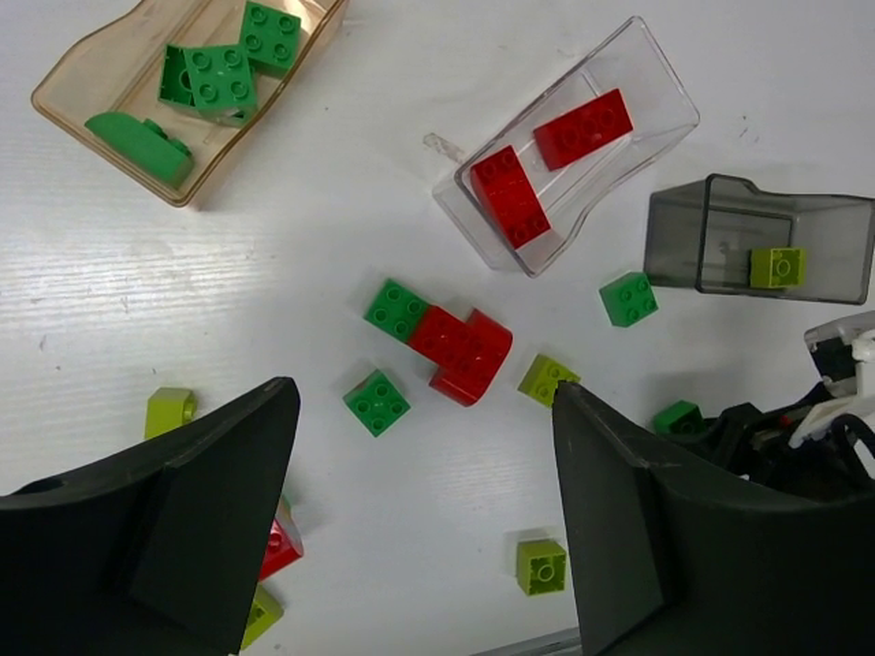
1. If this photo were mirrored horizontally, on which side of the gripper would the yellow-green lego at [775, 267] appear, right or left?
left
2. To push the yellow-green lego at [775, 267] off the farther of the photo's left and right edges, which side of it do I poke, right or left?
right
